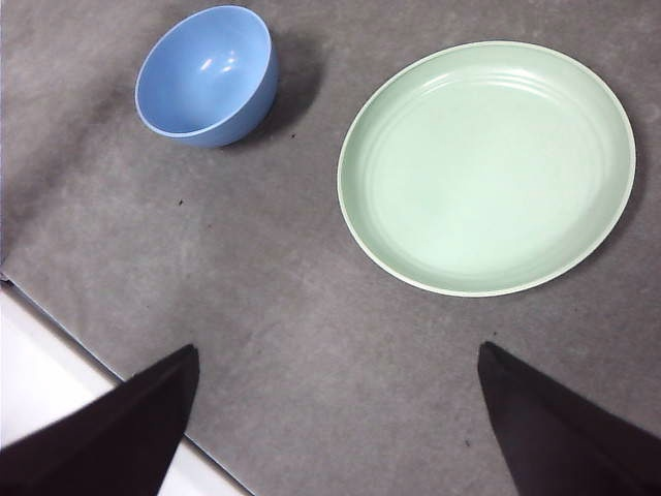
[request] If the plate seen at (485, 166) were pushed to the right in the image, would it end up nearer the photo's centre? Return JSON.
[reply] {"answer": "no"}
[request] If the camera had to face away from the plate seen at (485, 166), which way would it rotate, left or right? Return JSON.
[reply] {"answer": "left"}
